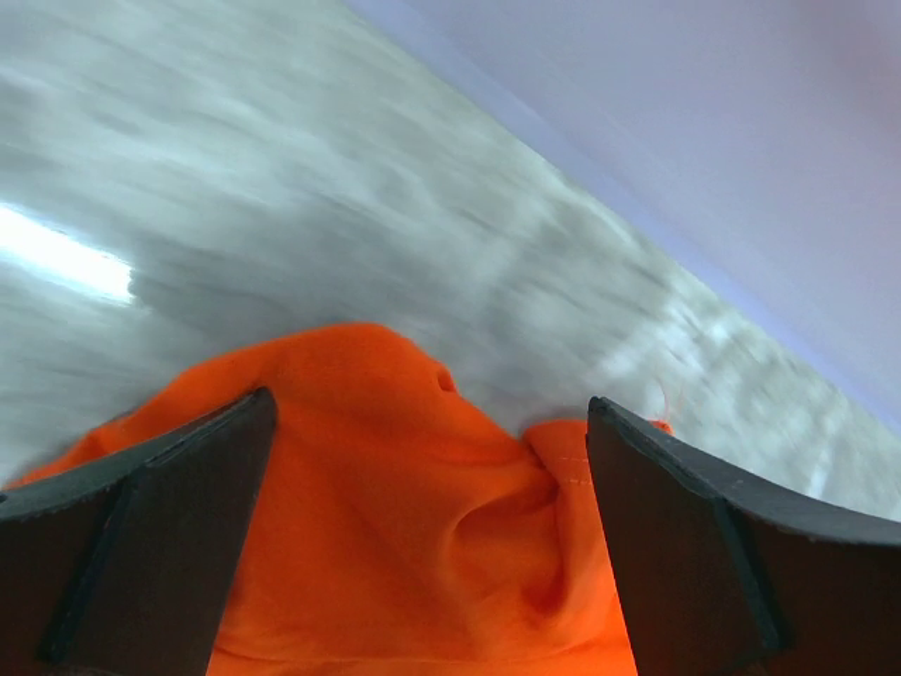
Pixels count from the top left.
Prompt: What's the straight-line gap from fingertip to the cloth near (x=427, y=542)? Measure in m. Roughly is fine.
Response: 0.04 metres

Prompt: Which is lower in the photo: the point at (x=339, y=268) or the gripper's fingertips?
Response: the gripper's fingertips

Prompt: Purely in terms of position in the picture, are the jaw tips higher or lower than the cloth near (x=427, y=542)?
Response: higher

